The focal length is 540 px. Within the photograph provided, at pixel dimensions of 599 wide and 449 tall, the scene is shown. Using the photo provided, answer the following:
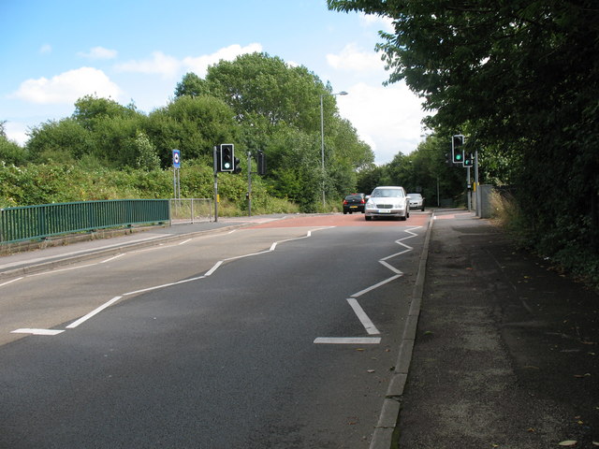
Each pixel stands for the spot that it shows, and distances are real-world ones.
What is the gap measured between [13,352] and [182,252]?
8899 millimetres

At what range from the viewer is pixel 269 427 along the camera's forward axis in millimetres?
3605

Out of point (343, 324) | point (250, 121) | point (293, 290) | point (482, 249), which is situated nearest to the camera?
point (343, 324)

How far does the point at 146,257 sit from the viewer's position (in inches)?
526

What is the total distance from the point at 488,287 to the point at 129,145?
1595 inches

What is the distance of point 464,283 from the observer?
8336 mm

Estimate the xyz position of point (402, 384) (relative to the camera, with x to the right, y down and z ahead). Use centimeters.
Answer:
(80, 124, 419)

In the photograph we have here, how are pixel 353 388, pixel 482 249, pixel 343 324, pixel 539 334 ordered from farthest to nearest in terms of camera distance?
pixel 482 249 > pixel 343 324 > pixel 539 334 > pixel 353 388

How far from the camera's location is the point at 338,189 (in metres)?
52.5

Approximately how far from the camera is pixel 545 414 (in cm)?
360

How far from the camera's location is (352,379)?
4527 millimetres

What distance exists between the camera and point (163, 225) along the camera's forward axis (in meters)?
22.2

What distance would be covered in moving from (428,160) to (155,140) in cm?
4233

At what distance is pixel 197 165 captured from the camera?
37.6m

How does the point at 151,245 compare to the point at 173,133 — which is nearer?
the point at 151,245

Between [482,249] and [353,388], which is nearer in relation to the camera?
[353,388]

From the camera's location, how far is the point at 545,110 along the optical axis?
28.8ft

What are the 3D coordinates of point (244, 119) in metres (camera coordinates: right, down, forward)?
(-6.10, -11.72, 60.12)

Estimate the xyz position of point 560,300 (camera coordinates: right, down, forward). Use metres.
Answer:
(3.29, 0.96, 6.82)

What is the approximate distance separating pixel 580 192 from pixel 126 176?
25.1 meters

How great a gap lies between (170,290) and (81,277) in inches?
110

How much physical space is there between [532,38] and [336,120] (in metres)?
58.9
